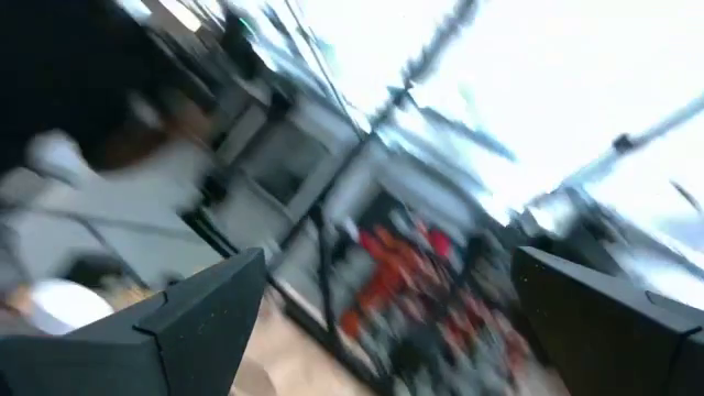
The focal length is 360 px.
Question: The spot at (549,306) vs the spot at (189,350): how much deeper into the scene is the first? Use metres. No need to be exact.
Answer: 0.02 meters

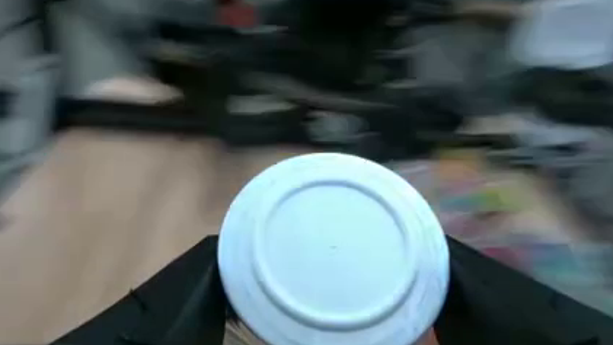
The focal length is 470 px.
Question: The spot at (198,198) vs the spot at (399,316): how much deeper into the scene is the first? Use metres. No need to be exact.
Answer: 0.49 meters

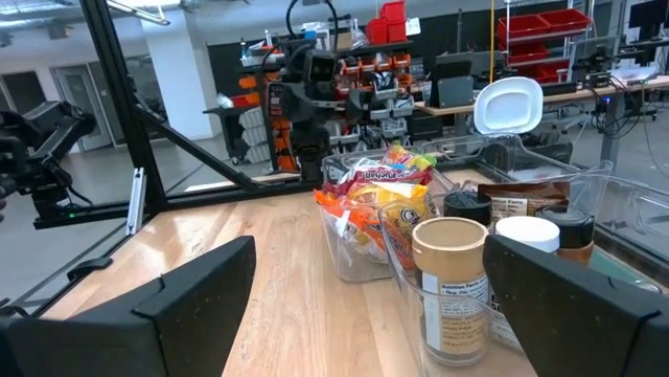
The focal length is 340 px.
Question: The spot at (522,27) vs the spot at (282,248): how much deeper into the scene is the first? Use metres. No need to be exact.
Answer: 4.07 meters

